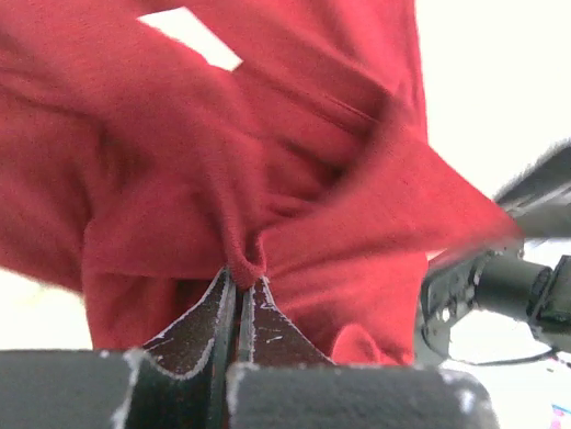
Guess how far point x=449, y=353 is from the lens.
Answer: 468 mm
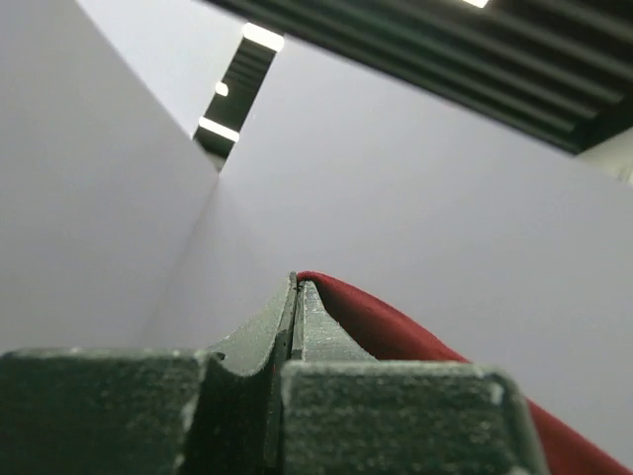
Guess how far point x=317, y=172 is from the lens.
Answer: 809 mm
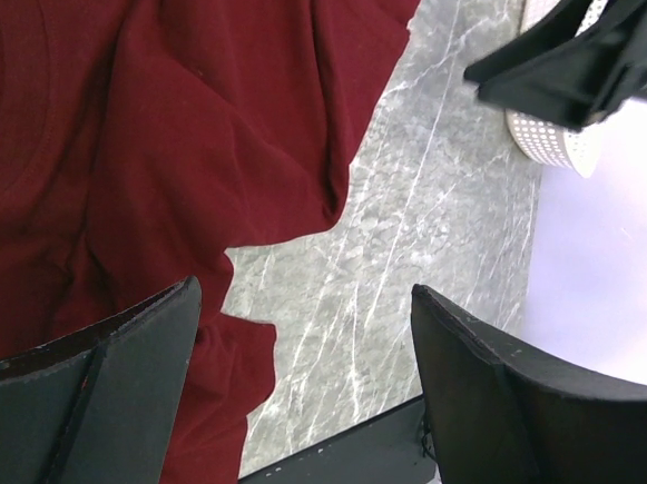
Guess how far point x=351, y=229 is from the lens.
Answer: 401 mm
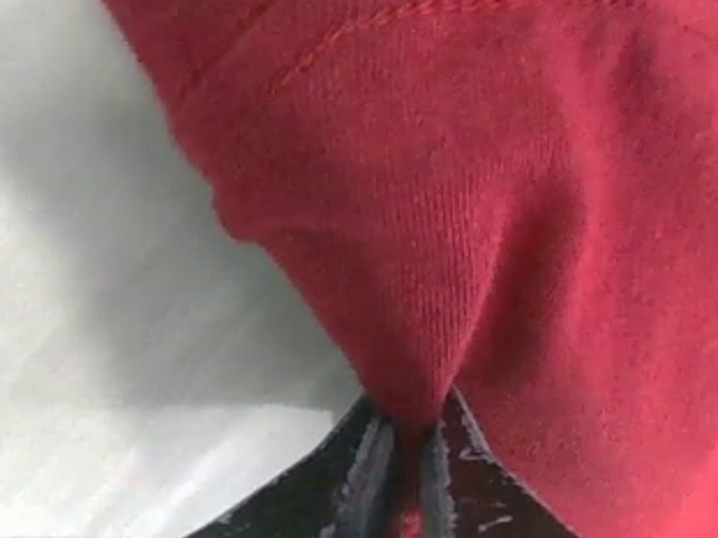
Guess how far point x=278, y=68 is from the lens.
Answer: 113 mm
